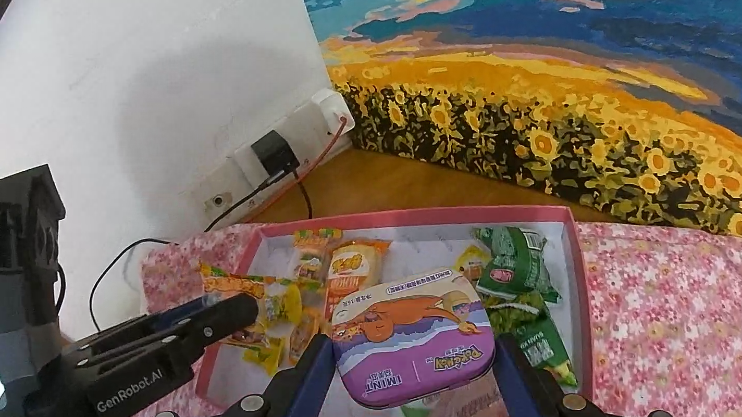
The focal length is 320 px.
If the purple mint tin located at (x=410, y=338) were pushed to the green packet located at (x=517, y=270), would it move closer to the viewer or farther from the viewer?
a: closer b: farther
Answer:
b
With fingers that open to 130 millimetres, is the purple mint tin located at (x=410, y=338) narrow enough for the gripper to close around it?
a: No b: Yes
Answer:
b
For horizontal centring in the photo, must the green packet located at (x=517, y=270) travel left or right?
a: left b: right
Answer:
a
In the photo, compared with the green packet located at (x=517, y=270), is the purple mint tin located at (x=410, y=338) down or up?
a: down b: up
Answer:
a
